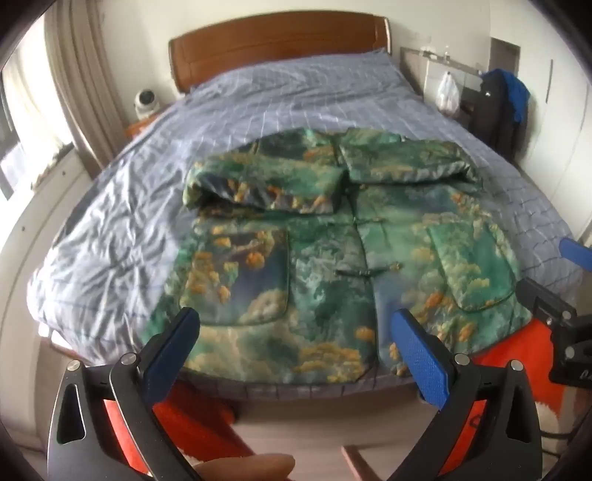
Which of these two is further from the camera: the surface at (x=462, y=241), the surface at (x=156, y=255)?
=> The surface at (x=156, y=255).
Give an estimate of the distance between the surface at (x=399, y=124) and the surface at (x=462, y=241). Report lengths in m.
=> 0.562 meters.
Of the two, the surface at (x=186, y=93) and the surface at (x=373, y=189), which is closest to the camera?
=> The surface at (x=373, y=189).
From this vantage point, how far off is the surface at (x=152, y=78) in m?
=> 1.383 meters.
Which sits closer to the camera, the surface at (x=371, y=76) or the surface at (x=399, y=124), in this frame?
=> The surface at (x=399, y=124).
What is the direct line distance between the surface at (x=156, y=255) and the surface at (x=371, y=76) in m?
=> 1.642 meters.
